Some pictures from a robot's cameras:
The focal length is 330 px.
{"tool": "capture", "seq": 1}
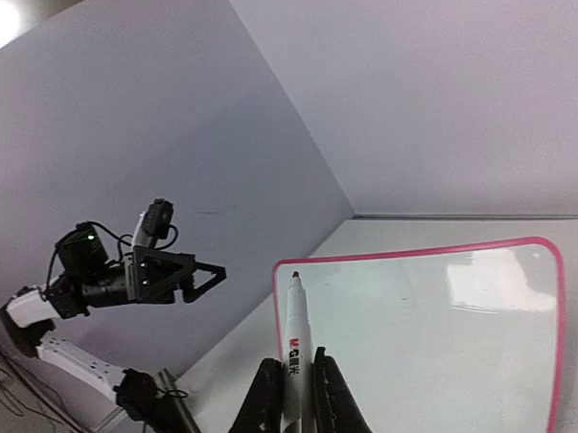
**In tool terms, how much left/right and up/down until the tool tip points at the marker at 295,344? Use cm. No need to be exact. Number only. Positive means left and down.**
(0, -1)

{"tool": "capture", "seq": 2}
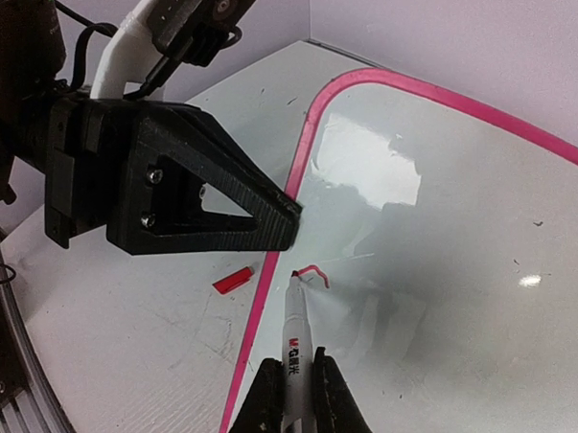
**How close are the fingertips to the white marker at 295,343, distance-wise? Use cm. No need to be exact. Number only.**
1

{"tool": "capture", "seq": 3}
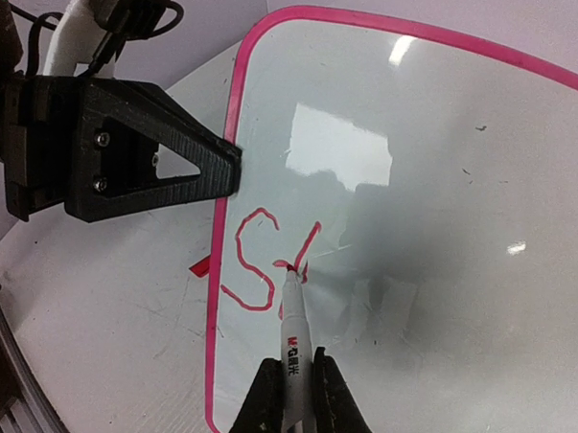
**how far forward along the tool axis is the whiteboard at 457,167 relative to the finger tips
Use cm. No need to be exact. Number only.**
5

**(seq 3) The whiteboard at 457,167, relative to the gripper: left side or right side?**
right

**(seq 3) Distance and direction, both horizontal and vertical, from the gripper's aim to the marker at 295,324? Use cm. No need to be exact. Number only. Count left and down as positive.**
(0, -1)

